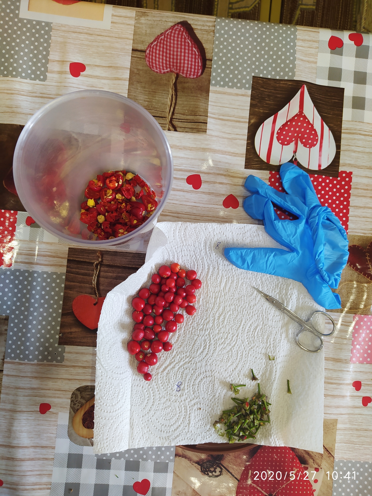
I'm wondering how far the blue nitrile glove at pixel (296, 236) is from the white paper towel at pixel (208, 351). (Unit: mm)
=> 145 mm
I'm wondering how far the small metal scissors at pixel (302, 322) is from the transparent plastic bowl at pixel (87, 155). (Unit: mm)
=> 270 mm
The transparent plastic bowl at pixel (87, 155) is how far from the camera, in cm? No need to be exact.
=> 40 cm
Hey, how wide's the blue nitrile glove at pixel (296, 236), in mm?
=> 109 mm
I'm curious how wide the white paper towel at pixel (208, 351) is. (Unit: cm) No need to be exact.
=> 24 cm
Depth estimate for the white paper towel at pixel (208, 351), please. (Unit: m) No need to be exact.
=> 0.42 m
